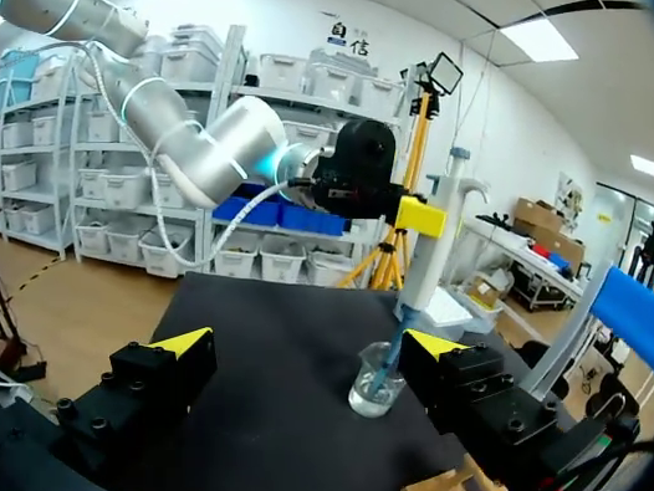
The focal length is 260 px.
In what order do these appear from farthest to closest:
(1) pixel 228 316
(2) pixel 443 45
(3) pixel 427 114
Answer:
1. (2) pixel 443 45
2. (3) pixel 427 114
3. (1) pixel 228 316

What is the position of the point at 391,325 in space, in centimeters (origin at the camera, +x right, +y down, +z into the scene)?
(12.5, 15.4, 48.3)

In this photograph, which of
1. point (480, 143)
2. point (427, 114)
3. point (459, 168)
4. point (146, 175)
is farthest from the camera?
point (480, 143)

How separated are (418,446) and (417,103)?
71.03 inches

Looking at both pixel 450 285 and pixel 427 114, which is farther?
pixel 450 285

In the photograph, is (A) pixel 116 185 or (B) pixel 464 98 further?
(B) pixel 464 98

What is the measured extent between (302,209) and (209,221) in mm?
607

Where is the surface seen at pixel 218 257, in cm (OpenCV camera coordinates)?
(-69.9, 8.2, 158.9)

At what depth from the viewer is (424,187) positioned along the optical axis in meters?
2.321

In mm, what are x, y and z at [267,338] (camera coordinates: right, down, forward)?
(-90, 145, 380)

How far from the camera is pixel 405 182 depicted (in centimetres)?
156.4

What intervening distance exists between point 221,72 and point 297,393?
5.387 feet

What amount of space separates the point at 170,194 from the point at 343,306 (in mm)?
1488

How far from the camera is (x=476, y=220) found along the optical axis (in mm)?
2122

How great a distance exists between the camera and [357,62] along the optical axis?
5.894ft

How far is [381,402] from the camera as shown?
26.5 centimetres

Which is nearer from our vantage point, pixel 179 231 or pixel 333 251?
pixel 179 231

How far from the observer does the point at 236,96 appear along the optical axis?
1381mm

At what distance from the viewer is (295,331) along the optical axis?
415mm

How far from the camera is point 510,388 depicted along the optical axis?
0.187 ft

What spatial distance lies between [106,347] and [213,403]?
125.6 centimetres

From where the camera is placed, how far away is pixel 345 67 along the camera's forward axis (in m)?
1.799

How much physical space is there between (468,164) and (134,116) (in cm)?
279.0
